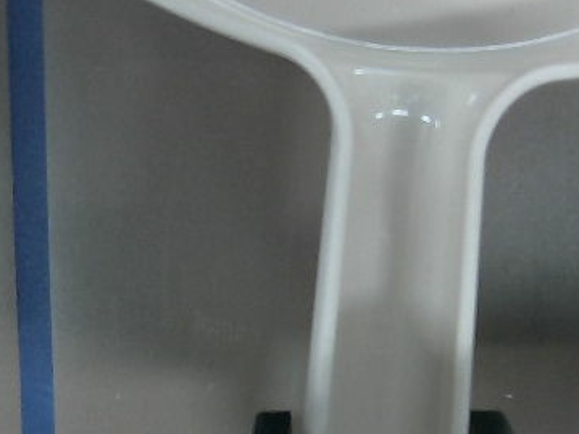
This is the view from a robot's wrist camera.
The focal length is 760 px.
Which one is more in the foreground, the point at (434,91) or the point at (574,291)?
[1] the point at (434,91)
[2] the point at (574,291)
1
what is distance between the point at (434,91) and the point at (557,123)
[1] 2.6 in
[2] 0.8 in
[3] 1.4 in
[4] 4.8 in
1
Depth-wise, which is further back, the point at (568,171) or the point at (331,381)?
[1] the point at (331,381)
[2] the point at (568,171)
2
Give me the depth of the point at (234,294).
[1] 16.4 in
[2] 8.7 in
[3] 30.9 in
2
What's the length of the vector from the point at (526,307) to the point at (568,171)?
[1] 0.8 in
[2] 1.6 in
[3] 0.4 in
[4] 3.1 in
2
